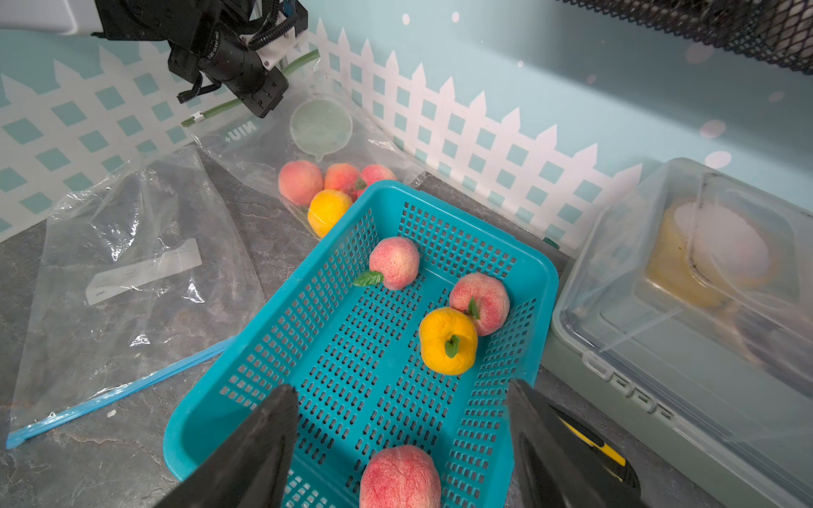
Say whether the arm needs to shift left or right to align with the blue basket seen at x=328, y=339.
Answer: Left
